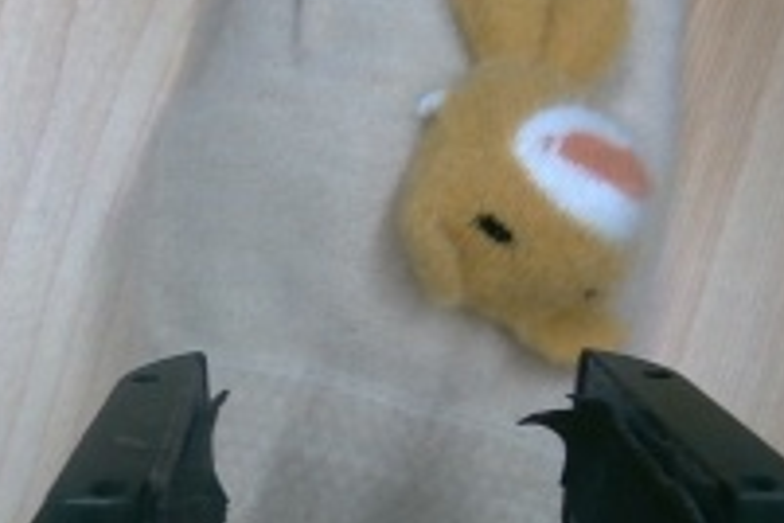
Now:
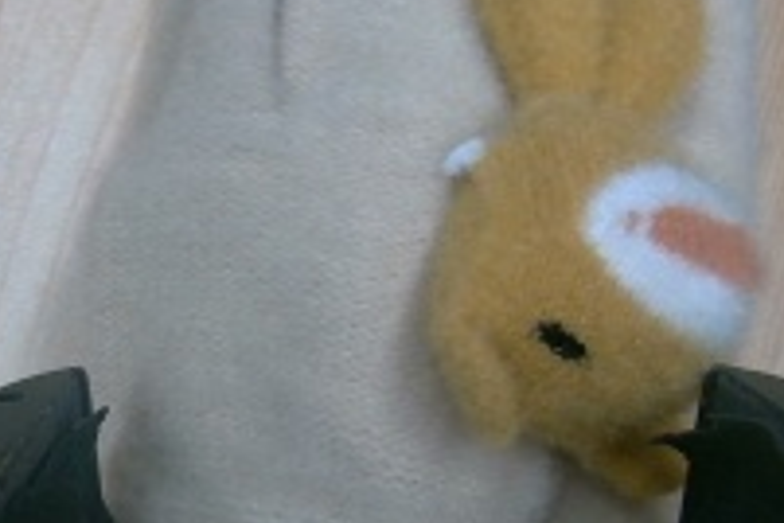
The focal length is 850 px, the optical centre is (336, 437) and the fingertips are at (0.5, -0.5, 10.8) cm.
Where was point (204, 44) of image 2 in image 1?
[243, 17]
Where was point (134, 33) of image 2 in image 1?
[185, 16]
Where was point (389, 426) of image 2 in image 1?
[371, 295]
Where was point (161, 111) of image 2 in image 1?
[208, 67]
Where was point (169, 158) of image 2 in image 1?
[213, 101]
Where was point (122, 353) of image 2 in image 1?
[170, 247]
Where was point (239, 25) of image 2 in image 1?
[270, 3]
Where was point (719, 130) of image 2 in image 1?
[645, 99]
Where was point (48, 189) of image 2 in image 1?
[112, 138]
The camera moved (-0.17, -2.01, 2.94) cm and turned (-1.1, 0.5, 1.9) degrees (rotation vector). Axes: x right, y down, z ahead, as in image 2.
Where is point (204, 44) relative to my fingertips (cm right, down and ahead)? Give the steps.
In image 1: (243, 17)
Lens distortion: small
Corrected for the turn = (243, 17) rotated by (1.1, -0.5, -1.9) degrees = (220, 0)
Disparity in y = 0 - 44 = -44 px
Pixels from centre = 0 - 437 = -437 px
Depth = (focal length * move down - pixels from centre * move ahead) / disparity = (850 * (-2.01) - (-437) * 2.94) / (-44) = (-1708.5 - (-1284.78)) / (-44) = -423.72 / (-44) = 9.6 cm
Right of the camera = (x - centre x) * depth / focal length = (204 - 336) * 9.6 / 850 = -1.5 cm
Down from the camera = (y - centre y) * depth / focal length = (44 - 437) * 9.6 / 850 = -4.4 cm
Offset = (right, down, depth) - fingertips = (-1.5, -4.4, 9.6) - (0.5, -0.5, 10.8) = (-2.0, -3.9, -1.2) cm
Would the fingertips close on that exact spot? no
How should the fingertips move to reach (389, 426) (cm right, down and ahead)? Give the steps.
In image 1: (371, 295)
Lens distortion: small
Corrected for the turn = (371, 295) rotated by (1.1, -0.5, -1.9) degrees = (359, 277)
Disparity in y = 277 - 426 = -149 px
Pixels from centre = 277 - 437 = -160 px
Depth = (focal length * move down - pixels from centre * move ahead) / disparity = (850 * (-2.01) - (-160) * 2.94) / (-149) = (-1708.5 - (-470.4)) / (-149) = -1238.1 / (-149) = 8.3 cm
Right of the camera = (x - centre x) * depth / focal length = (389 - 336) * 8.3 / 850 = 0.5 cm
Down from the camera = (y - centre y) * depth / focal length = (426 - 437) * 8.3 / 850 = -0.1 cm
Offset = (right, down, depth) - fingertips = (0.5, -0.1, 8.3) - (0.5, -0.5, 10.8) = (0.0, 0.4, -2.5) cm
Would the fingertips close on that exact spot? yes
